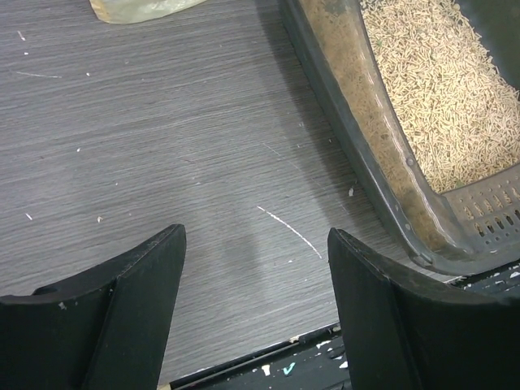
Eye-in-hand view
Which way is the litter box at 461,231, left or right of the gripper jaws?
Right
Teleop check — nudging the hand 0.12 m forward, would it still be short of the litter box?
No
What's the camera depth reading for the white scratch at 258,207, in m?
About 0.300 m
